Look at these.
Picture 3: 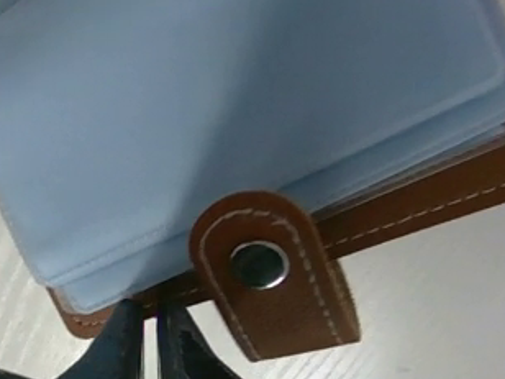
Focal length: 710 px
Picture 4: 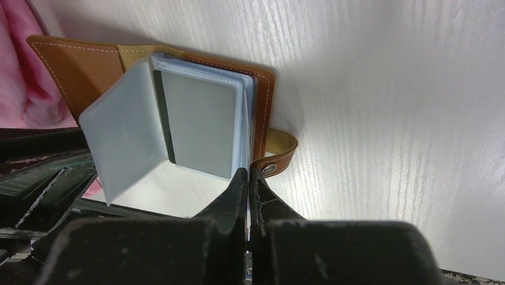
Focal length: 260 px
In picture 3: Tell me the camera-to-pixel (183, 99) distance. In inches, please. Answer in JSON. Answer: {"result_in": 4.8}
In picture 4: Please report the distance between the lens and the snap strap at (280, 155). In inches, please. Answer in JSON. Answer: {"result_in": 6.5}
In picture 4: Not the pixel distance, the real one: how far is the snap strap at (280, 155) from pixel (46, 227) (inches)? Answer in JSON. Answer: {"result_in": 7.0}
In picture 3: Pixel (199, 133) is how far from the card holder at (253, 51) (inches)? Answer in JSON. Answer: {"result_in": 0.7}
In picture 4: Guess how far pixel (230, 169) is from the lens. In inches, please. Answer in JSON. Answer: {"result_in": 7.7}
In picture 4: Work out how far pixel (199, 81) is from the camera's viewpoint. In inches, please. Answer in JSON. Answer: {"result_in": 6.1}
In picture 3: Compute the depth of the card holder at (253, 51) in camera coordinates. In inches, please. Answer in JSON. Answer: {"result_in": 4.7}
